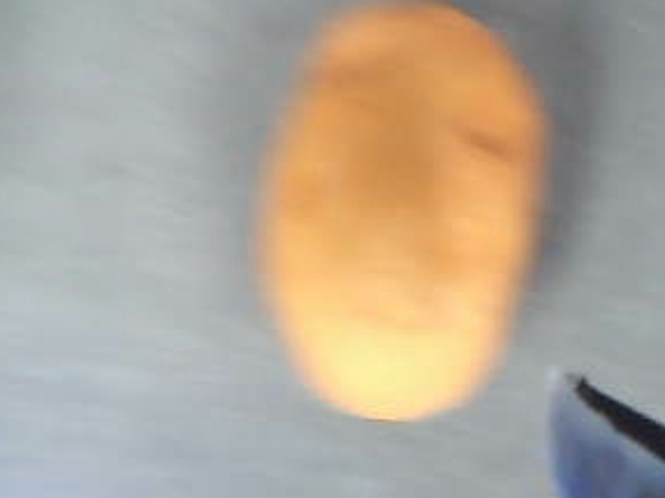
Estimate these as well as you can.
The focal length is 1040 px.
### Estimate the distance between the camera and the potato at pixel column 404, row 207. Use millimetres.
215

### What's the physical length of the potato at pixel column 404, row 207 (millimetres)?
93

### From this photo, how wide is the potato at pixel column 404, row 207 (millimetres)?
62

